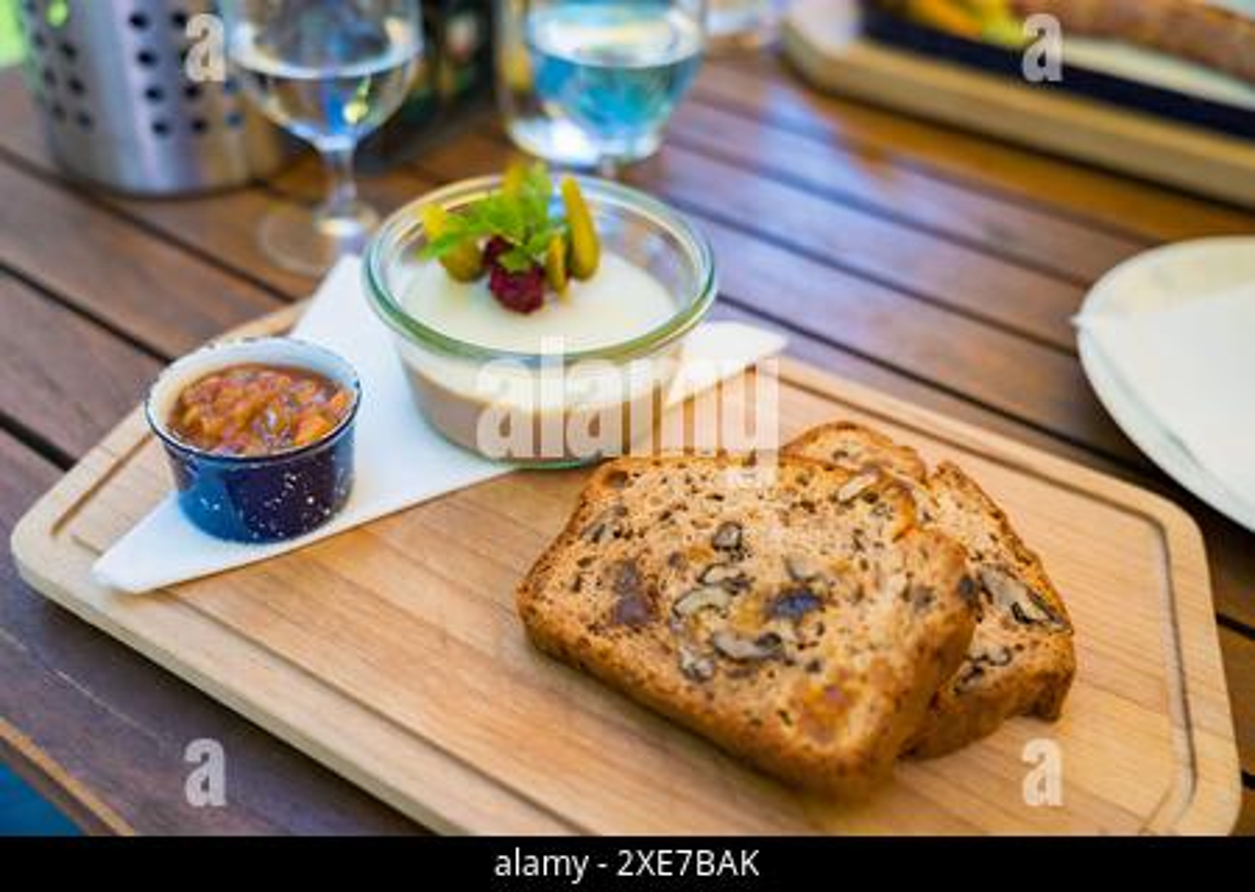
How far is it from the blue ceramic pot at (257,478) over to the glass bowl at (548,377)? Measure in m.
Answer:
I'd say 0.088 metres.
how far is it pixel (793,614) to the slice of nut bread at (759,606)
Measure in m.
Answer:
My estimate is 0.009 metres.
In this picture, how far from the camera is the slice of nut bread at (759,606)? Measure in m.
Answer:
About 0.558 metres.
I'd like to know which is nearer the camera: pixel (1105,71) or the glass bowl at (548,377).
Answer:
That's the glass bowl at (548,377).
